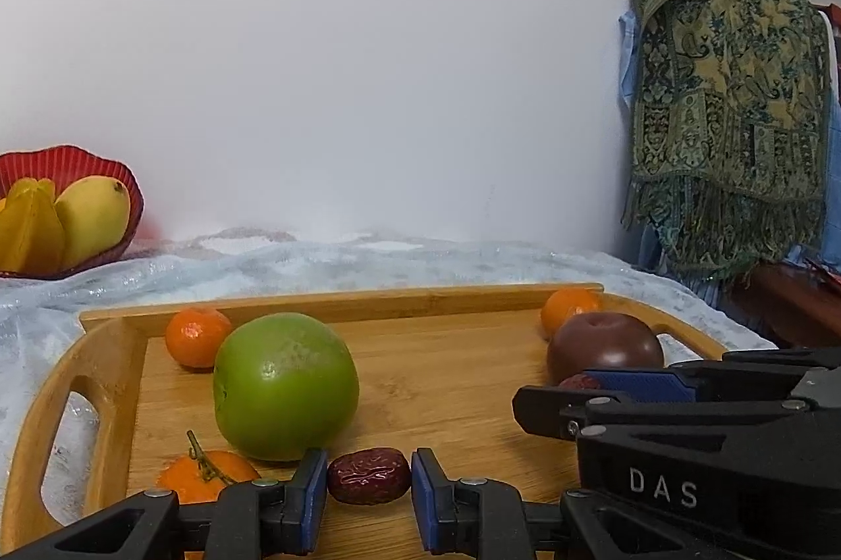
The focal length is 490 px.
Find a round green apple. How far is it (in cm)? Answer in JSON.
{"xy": [284, 374], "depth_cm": 17.4}
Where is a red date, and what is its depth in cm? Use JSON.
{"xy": [365, 478], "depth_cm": 14.8}
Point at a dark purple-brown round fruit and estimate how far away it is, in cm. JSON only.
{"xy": [592, 341], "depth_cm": 23.2}
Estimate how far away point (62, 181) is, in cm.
45.8
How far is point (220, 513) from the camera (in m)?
0.088
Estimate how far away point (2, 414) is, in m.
0.210
